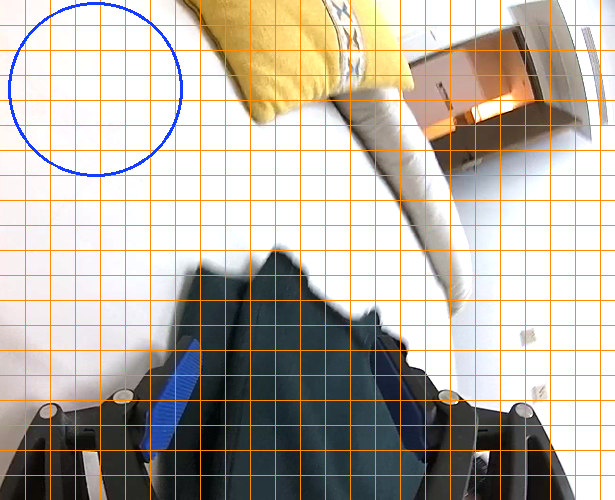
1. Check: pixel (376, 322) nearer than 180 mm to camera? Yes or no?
No
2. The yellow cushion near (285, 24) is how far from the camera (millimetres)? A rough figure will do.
260 mm
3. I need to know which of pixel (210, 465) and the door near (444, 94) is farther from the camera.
The door near (444, 94)
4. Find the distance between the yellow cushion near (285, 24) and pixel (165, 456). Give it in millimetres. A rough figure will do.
398 mm
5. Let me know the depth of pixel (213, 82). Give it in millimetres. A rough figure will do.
234 mm
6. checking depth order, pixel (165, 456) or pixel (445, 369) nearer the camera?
Pixel (165, 456)
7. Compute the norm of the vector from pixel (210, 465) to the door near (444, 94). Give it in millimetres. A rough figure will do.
3886 mm
